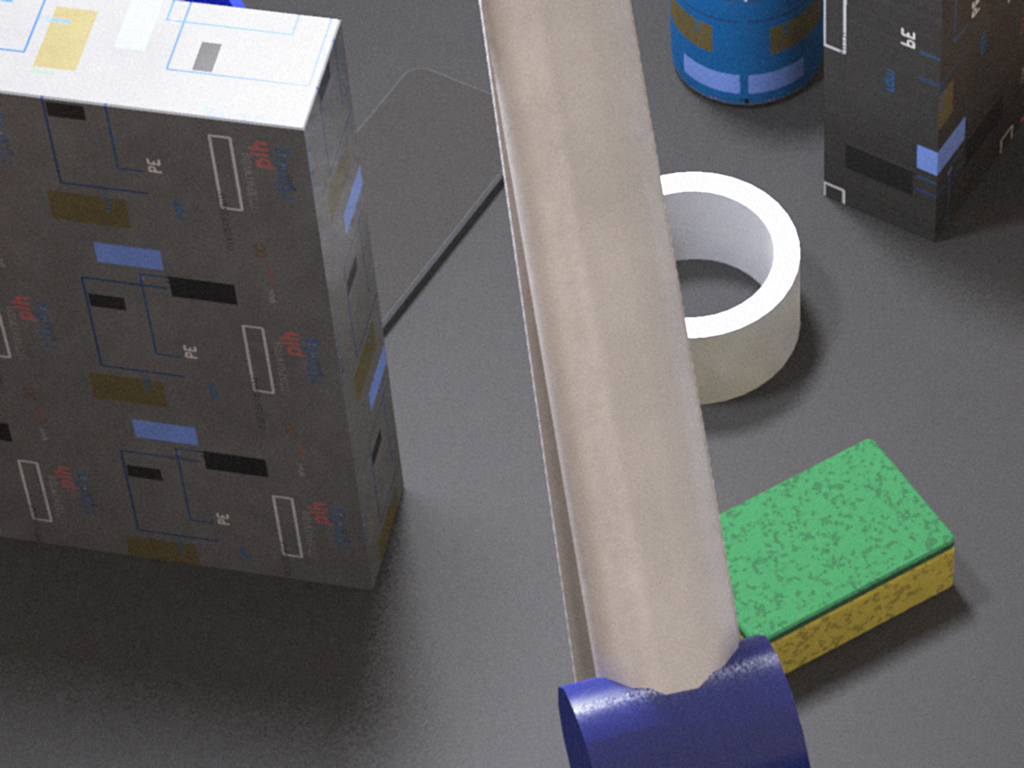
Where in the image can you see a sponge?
(833, 554)

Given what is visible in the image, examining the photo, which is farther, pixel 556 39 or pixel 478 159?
pixel 478 159

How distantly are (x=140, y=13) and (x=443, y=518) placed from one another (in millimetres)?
318

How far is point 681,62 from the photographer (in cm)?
192.2

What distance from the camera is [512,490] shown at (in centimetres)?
178.5

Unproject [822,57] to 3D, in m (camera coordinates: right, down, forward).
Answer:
(0.151, -0.158, 1.934)

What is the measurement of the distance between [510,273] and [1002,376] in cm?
23.5

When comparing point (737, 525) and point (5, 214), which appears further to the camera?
point (737, 525)

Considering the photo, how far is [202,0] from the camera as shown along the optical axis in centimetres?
198.4

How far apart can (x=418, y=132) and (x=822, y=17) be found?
0.202m

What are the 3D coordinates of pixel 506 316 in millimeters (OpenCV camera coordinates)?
(-3, -31, 1849)

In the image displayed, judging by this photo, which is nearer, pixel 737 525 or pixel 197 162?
pixel 197 162

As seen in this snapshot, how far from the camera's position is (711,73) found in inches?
75.09

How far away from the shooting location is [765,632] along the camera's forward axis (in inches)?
66.36

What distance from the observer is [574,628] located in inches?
56.16

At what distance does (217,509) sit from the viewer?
173.2 cm

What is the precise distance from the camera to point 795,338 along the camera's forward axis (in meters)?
1.825

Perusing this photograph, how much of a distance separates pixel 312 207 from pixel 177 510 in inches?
9.10
